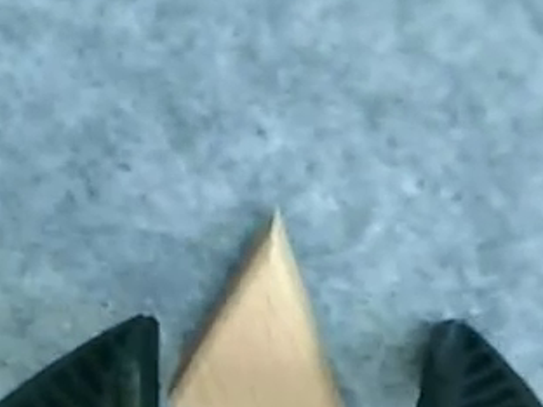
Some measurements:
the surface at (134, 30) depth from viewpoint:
3.5in
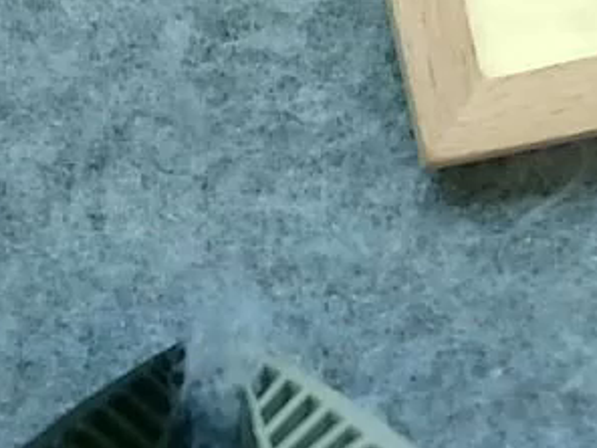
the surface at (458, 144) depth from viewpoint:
4.9in
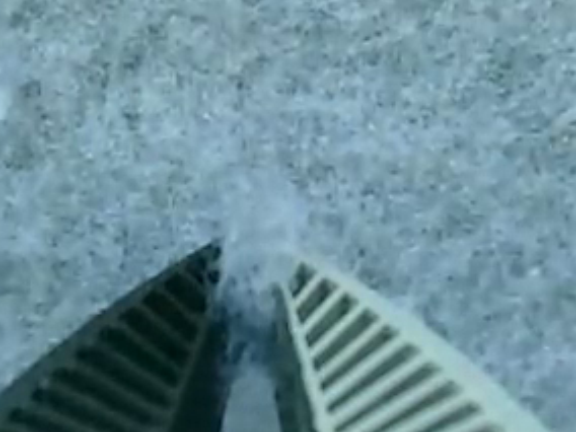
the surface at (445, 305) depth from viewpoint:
5.2in
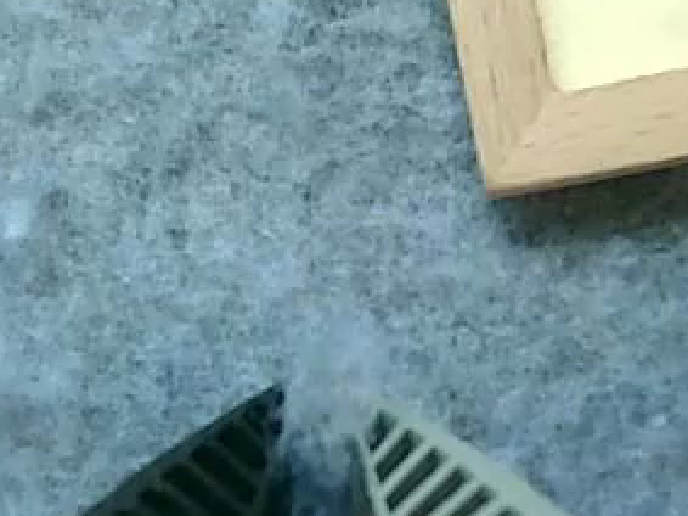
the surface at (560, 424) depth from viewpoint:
5.1in
